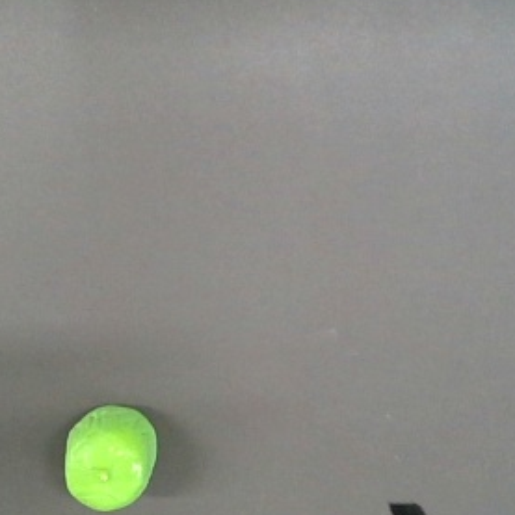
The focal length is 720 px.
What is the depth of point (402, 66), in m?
0.543
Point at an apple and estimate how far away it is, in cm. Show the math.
Location: (110, 458)
Edge pixels: (110, 406), (110, 512)
Apparent span = 512 - 406 = 106 px
Actual span ≈ 8.2 cm
Distance = focal length · actual span / apparent span = 720 · 8.2 / 106 = 55.7 cm
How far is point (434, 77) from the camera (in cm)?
54.4
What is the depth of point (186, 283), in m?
0.579
